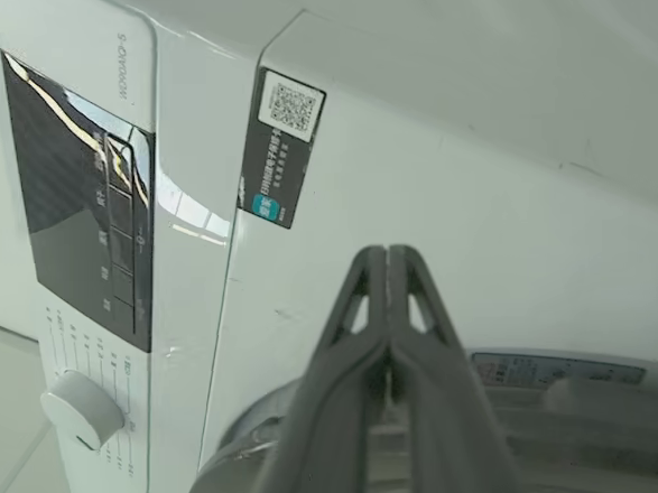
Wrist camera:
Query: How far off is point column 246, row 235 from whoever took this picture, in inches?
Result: 9.7 in
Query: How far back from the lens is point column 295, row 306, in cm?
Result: 26.4 cm
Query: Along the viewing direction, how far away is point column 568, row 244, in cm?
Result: 20.1 cm
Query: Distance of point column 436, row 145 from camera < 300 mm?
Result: yes
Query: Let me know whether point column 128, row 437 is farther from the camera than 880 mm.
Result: no
